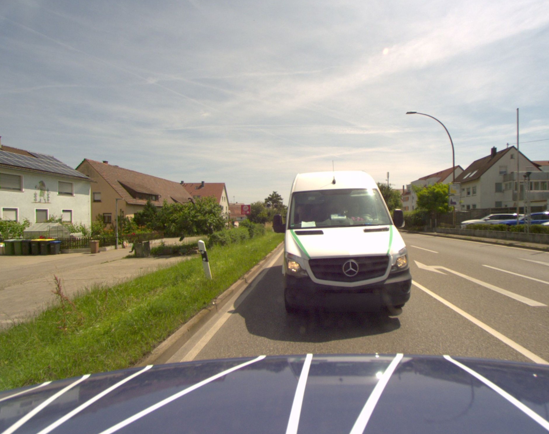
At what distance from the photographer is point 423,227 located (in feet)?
78.3

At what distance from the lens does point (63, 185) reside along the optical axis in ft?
97.8

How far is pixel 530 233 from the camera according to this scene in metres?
11.6

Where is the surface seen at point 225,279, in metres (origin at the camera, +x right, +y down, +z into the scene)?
(-1.14, 1.57, 6.89)

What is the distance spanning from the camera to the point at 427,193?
22811mm

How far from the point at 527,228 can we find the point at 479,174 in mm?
32913

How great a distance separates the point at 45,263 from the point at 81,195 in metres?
15.8

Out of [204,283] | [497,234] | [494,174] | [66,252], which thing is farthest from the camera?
[494,174]

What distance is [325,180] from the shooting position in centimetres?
545

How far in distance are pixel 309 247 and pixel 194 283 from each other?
4.17 meters

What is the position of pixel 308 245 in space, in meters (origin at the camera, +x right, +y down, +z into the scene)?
(0.56, 0.44, 4.05)

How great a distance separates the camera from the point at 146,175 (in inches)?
2020

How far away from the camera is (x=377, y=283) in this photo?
11.1ft

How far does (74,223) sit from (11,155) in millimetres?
7504

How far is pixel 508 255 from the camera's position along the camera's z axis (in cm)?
914

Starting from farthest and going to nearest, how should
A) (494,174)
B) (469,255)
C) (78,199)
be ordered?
(494,174)
(78,199)
(469,255)

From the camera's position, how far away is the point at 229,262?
9769mm

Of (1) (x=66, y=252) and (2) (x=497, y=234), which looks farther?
(1) (x=66, y=252)

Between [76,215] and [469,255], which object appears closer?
[469,255]

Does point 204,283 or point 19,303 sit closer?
point 204,283

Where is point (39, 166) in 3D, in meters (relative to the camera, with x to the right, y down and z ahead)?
(-21.20, -4.62, 28.03)

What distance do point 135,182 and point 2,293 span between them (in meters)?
37.9

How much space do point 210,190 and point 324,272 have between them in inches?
2872
